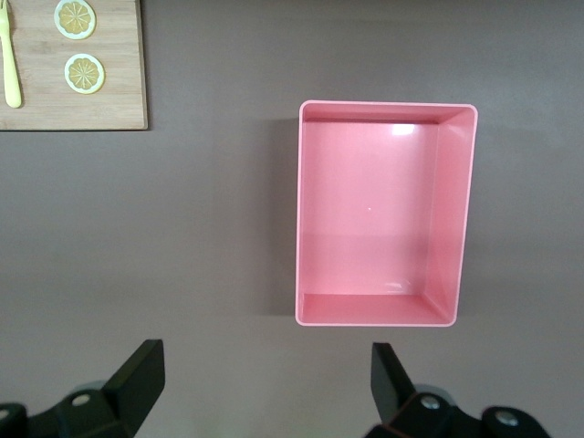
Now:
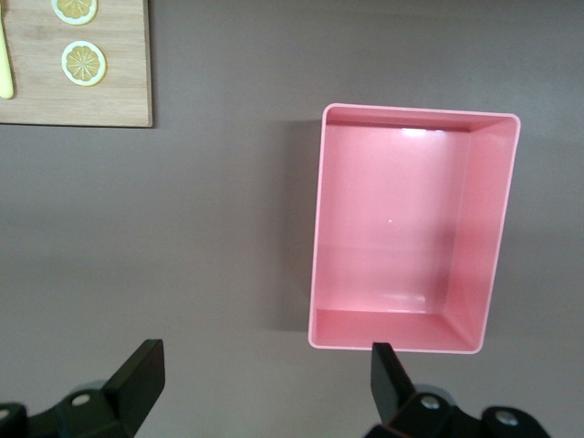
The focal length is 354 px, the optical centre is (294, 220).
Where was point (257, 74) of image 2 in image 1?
[242, 78]
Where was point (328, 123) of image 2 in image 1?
[307, 120]
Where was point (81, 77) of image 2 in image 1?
[82, 86]
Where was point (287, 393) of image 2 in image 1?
[281, 375]
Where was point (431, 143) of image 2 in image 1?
[403, 136]
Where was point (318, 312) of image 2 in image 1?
[305, 296]
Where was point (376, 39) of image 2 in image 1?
[348, 43]
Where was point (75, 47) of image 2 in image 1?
[76, 60]
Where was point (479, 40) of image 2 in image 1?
[442, 41]
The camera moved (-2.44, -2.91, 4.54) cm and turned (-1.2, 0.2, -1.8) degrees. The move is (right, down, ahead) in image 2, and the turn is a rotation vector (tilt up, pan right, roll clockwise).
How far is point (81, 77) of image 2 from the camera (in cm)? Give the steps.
In image 1: (82, 86)
Lens distortion: small
Without the rotation = (82, 86) rotated by (1.2, -0.2, 1.8) degrees = (83, 70)
Parallax in y = 70 - 77 = -7 px, too small to triangulate
Depth ≈ 49.2 cm
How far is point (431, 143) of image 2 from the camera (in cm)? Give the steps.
In image 1: (403, 136)
Lens distortion: small
Without the rotation = (403, 136) rotated by (1.2, -0.2, 1.8) degrees = (405, 132)
Parallax in x = 405 - 431 = -26 px
Pixels from centre = 405 - 294 = 111 px
Depth = (focal length · move right - pixels from centre · move ahead) / parallax = (354 · (-2.44) - 111 · 4.54) / (-26) = (-863.76 - 503.94) / (-26) = -1367.7 / (-26) = 52.6 cm
